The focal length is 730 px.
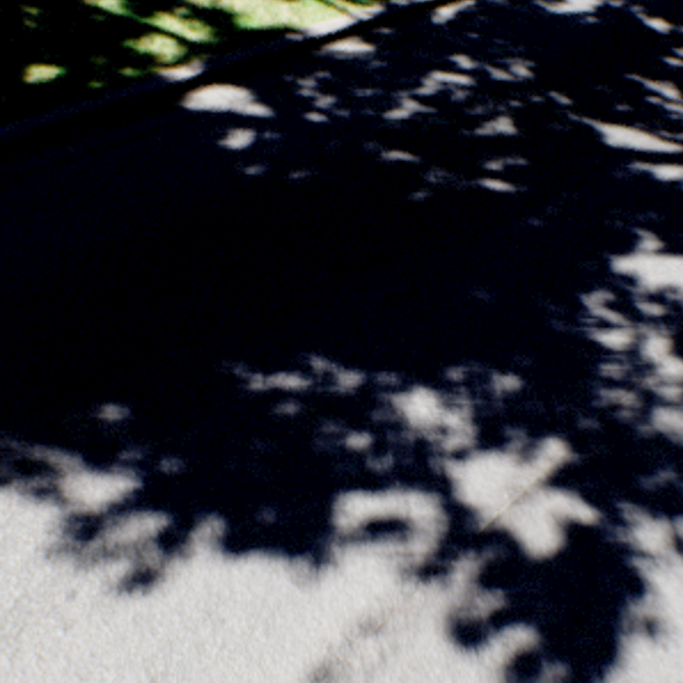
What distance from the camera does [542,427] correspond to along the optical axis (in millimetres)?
4529

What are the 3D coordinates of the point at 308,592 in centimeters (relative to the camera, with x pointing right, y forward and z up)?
(-16, 370, -125)

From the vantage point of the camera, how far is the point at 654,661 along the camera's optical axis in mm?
3699

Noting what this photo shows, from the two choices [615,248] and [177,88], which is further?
[177,88]

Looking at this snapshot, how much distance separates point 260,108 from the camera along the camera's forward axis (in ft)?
20.8

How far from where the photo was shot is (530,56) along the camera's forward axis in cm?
757

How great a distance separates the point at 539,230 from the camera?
5.75 meters

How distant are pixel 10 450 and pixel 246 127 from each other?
132 inches

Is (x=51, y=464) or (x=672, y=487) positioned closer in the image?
(x=51, y=464)

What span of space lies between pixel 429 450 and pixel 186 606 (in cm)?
159

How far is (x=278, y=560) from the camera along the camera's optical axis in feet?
12.4

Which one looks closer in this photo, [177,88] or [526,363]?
[526,363]

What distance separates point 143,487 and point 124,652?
839 millimetres

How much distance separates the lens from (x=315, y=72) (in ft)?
22.4

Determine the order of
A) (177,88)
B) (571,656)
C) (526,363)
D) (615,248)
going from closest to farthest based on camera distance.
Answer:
(571,656) < (526,363) < (615,248) < (177,88)

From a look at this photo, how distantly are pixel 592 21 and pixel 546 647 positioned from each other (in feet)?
23.6

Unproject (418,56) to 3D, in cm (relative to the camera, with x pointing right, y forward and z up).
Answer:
(78, 727, 287)

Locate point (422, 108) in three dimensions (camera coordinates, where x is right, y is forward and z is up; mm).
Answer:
(751, 6659, 2141)

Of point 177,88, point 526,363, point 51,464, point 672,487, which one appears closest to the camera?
point 51,464

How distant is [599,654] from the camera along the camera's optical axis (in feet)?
12.1

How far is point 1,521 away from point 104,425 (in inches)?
28.0

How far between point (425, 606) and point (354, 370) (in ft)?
4.93

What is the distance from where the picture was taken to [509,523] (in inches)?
161
